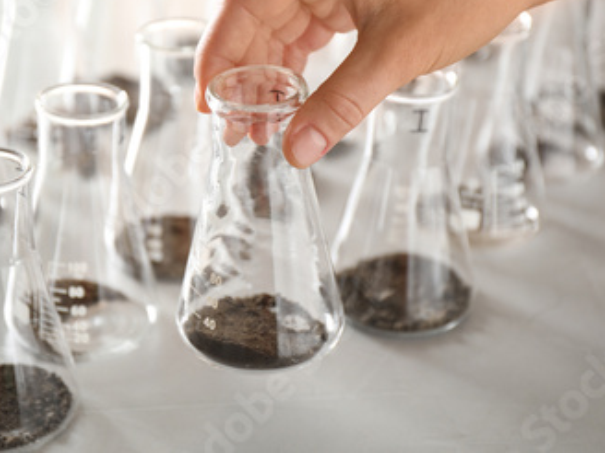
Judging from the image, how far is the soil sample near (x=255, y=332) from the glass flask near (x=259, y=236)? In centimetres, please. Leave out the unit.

3.7

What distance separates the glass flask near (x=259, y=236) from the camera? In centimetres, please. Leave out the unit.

67.2

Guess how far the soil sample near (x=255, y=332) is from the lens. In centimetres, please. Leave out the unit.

67.3

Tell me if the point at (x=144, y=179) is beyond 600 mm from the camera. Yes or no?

Yes

